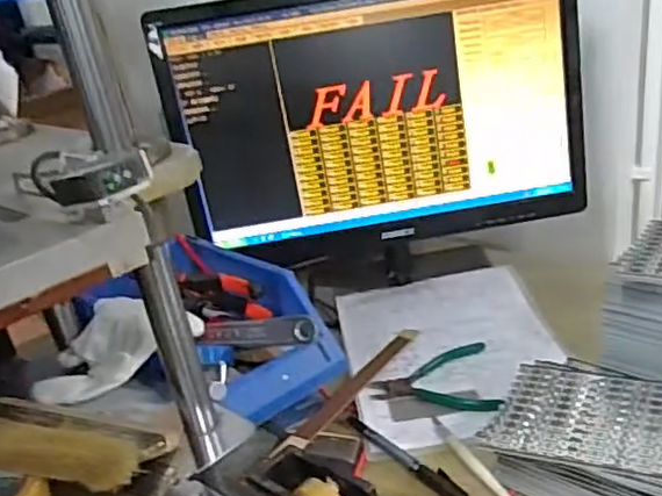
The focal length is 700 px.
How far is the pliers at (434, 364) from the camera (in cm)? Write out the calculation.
Edge pixels: (373, 385), (484, 351)
Actual size parallel to the image plane ≈ 11.1 cm
Size in pixels = √((484 − 373)² + (385 − 351)²) = 116 px
Depth = focal length × actual size ÷ size in pixels = 700 × 11.1 ÷ 116 = 67.0 cm
